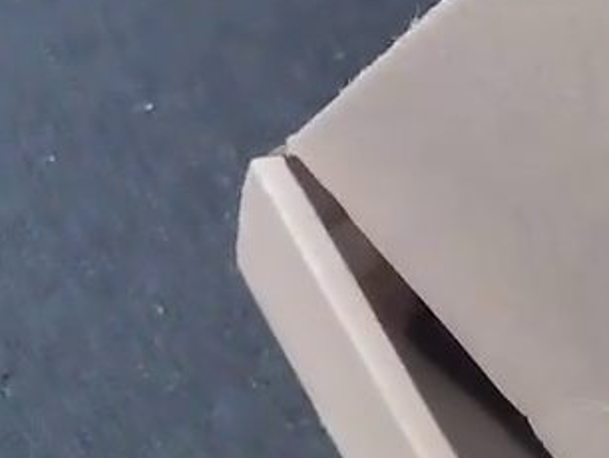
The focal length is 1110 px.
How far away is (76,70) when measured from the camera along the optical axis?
287 millimetres

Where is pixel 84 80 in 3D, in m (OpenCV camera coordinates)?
(-0.058, -0.039, 0.287)

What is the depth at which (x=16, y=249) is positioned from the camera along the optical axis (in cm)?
27.3

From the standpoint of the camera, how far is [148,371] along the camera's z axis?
270 millimetres

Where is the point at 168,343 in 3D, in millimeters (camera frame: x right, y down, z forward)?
(-34, 29, 272)

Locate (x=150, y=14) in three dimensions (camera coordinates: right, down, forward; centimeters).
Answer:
(-4.2, -5.8, 29.4)

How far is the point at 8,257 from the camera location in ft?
0.895

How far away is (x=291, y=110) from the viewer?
29.1 cm

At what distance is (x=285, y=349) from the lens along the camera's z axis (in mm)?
265

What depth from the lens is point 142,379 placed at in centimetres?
26.9

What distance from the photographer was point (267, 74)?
0.962ft

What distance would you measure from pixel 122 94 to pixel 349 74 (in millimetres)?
61

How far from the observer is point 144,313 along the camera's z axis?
0.273 meters
